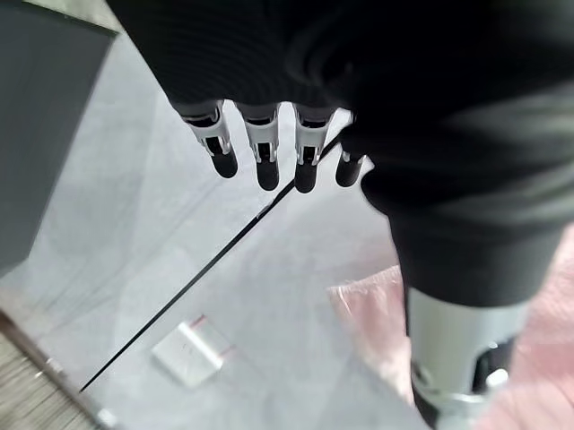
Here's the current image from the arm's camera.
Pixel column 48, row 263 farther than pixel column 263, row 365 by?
Around 7.9 cm.

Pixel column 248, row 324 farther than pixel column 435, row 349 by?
Around 27.9 cm.

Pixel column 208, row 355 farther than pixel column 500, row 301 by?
Around 34.0 cm.

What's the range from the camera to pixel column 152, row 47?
Around 6.6 cm.

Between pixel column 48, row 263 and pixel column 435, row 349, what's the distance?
Around 57.6 cm.

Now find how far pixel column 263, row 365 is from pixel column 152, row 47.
Around 38.2 cm.

